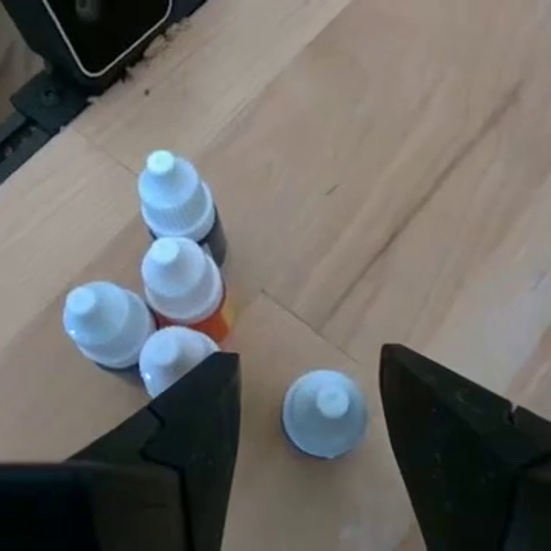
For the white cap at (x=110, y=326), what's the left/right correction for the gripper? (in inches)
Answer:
left: 1.6
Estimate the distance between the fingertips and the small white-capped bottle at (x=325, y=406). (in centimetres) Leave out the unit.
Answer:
1.9
